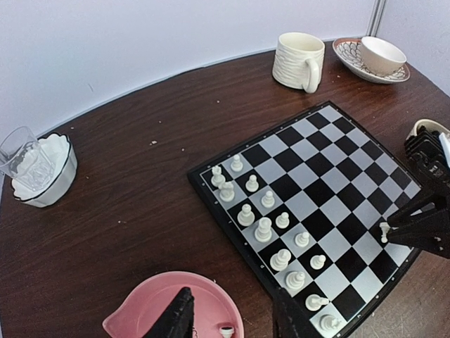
To line the hand up with the cup at <288, 68>, how far left or right, and how far up or down?
Options: left by 0.101 meters, up by 0.103 meters | right by 0.101 meters, up by 0.103 meters | left by 0.101 meters, down by 0.103 meters | right by 0.101 meters, down by 0.103 meters
Answer: right by 0.101 meters, up by 0.103 meters
Robot, how far forward along the gripper's pointing direction is the cup at <288, 68> from your fingertips?
Options: 0.544 meters | 0.273 meters | 0.385 meters
Answer: 0.385 meters
Is the board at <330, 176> at a distance of less than 0.42 meters from the tips of the gripper fingers?
Options: No | Yes
Answer: Yes
How far past the fingertips, in the pointing direction, is the white scalloped dish at <57, 146>?
Options: 0.266 meters | 0.444 meters | 0.740 meters | 1.234 meters
Answer: 0.266 meters
The white scalloped dish at <57, 146> sideways from the fingers: how far?
Options: left by 0.314 meters | right by 0.314 meters
Answer: left by 0.314 meters
